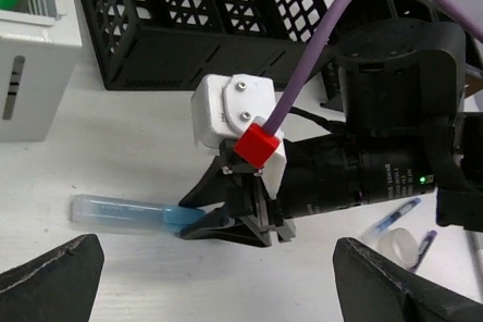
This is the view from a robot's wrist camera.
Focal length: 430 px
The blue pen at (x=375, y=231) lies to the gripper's right.
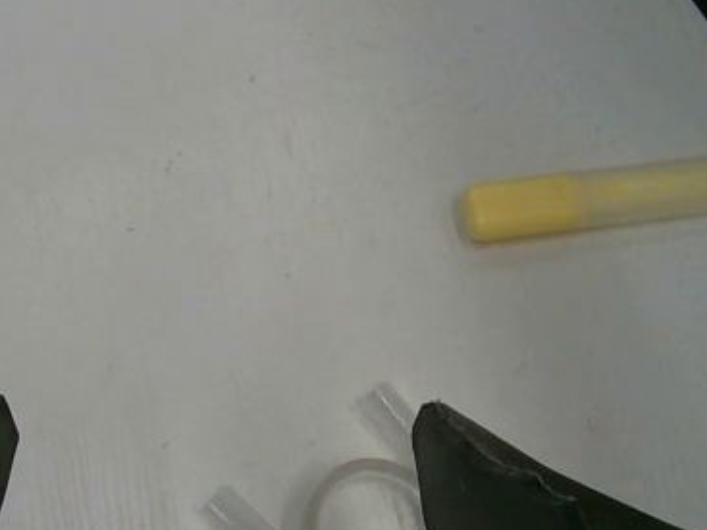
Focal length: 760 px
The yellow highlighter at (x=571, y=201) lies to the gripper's right.
